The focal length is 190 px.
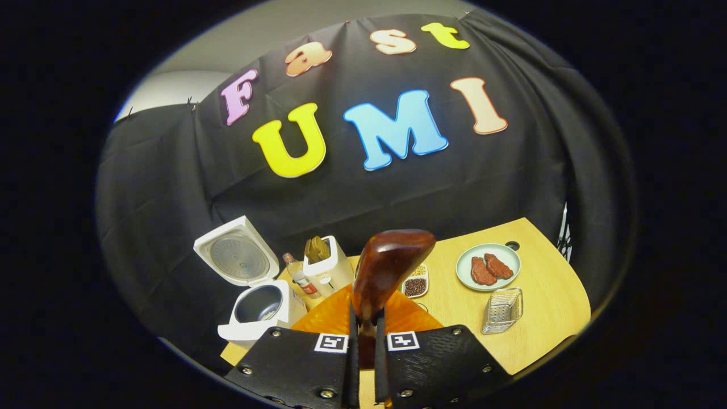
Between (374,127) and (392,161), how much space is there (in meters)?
0.17

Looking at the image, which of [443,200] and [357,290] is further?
[443,200]

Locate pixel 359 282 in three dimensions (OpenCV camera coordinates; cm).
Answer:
(-0.2, 4.1, 8.2)

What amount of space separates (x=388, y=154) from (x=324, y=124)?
296mm

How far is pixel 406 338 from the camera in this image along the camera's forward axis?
6.0cm

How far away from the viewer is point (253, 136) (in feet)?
2.22

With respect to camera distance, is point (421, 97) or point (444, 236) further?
point (444, 236)

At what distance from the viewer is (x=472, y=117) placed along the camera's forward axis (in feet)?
1.87

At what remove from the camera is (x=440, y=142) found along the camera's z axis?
2.104 ft

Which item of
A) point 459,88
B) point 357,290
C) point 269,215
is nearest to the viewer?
point 357,290

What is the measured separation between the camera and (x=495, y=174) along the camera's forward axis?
2.066 feet

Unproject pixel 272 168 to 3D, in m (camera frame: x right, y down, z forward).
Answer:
(-0.410, -0.199, 0.733)

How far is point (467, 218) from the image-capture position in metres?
0.72

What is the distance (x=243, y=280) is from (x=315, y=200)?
47.9 cm

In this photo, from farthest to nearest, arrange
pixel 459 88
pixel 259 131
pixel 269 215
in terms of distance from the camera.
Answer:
pixel 269 215
pixel 259 131
pixel 459 88

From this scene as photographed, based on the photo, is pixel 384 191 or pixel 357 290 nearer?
pixel 357 290

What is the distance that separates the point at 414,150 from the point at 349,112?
1.023ft

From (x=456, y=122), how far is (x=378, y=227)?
2.008 ft

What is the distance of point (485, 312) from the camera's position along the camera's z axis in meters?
0.29

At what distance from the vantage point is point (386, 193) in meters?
0.74

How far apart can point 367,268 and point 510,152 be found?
87.0cm

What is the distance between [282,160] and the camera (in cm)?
71.6

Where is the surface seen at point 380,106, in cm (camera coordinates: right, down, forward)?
(6.5, -45.2, 61.4)
